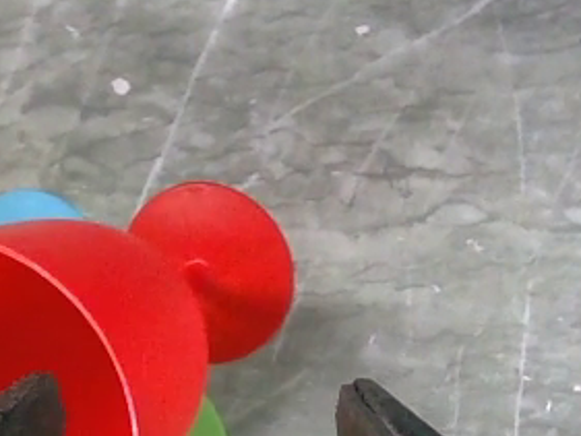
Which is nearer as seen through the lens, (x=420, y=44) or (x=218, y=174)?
(x=420, y=44)

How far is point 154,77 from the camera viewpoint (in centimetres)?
32.4

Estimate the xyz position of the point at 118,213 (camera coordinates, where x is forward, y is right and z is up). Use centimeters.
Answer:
(33.6, -7.2, 0.2)

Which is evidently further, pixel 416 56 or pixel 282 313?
pixel 282 313

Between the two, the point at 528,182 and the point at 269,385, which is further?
the point at 269,385

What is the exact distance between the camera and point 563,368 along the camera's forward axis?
0.302 m

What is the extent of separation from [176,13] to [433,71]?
0.327 ft

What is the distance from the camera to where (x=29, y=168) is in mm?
343

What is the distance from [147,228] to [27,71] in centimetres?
8.3

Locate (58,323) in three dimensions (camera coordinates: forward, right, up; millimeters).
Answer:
(245, -71, -32)

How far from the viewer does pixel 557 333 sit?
0.300 meters

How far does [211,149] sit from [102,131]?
0.048m

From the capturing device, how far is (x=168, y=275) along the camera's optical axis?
0.675ft

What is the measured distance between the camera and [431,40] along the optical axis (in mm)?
296

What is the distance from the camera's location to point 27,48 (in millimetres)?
335

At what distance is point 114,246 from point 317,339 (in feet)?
0.473

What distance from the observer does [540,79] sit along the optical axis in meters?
0.290

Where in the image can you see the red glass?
(29, 358)
